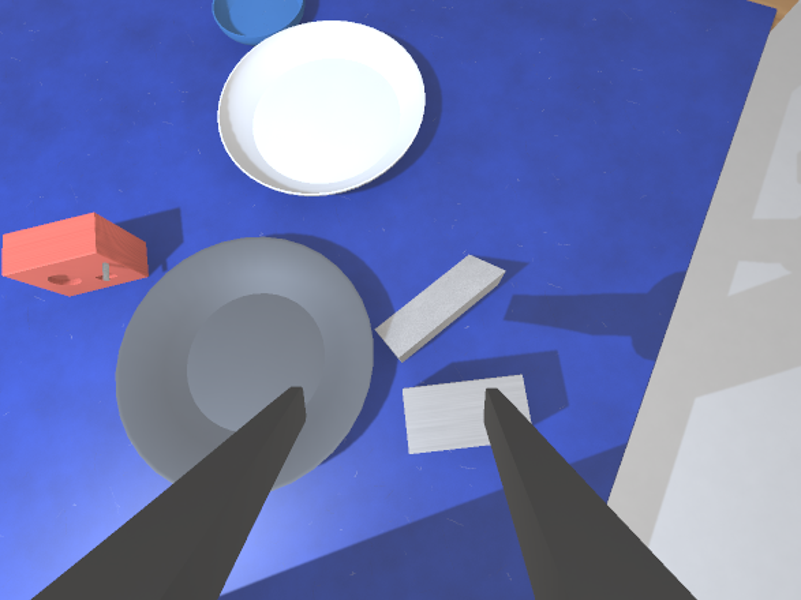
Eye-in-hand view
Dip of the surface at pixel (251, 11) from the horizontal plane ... 0 degrees
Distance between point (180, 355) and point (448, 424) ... 0.25 metres
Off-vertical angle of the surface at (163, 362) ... 64 degrees
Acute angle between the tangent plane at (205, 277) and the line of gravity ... 61 degrees
